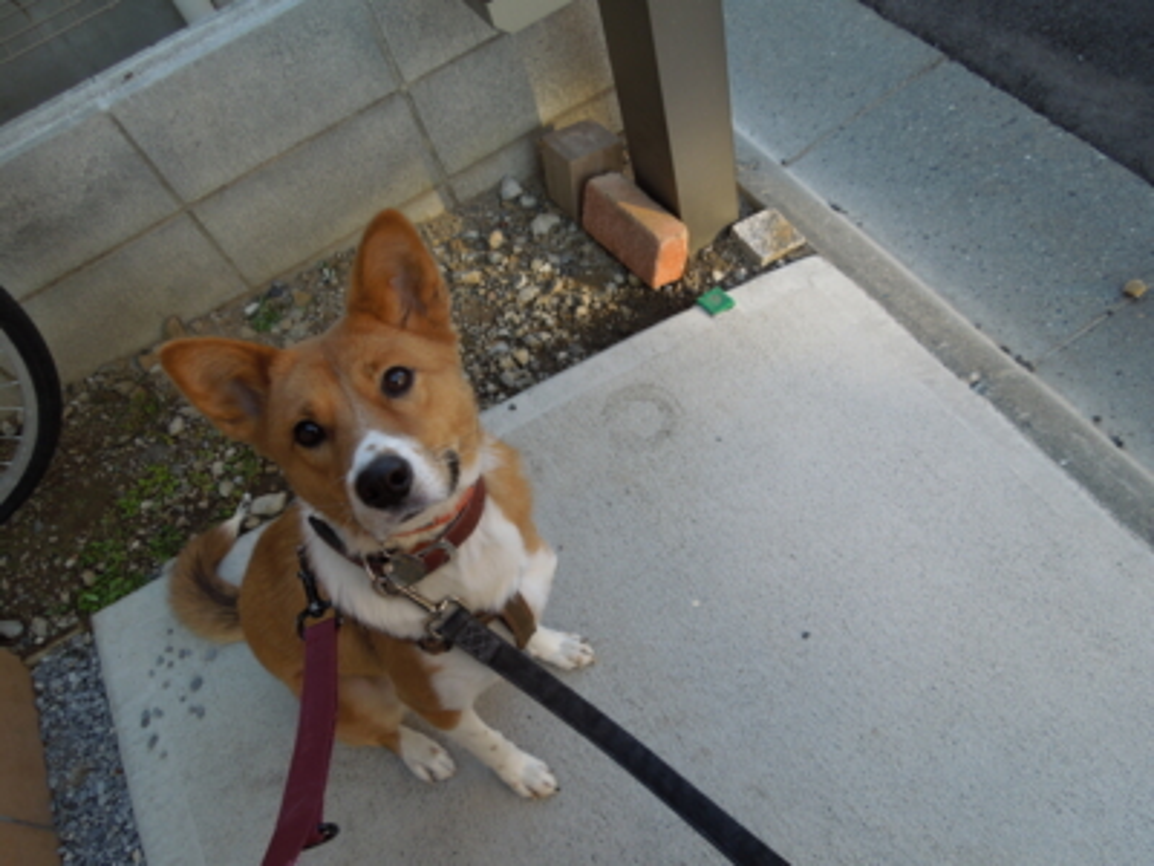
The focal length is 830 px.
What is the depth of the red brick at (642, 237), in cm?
140.3
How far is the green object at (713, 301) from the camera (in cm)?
133.9
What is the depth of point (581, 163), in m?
1.434
